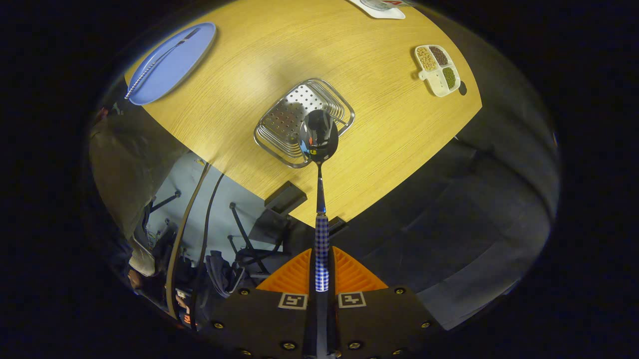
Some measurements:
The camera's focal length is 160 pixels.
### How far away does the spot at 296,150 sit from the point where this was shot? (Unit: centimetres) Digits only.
28.4

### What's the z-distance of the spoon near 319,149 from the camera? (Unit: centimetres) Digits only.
17.2

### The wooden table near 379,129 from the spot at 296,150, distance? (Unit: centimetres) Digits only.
17.3

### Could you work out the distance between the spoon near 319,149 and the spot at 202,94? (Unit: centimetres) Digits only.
22.4

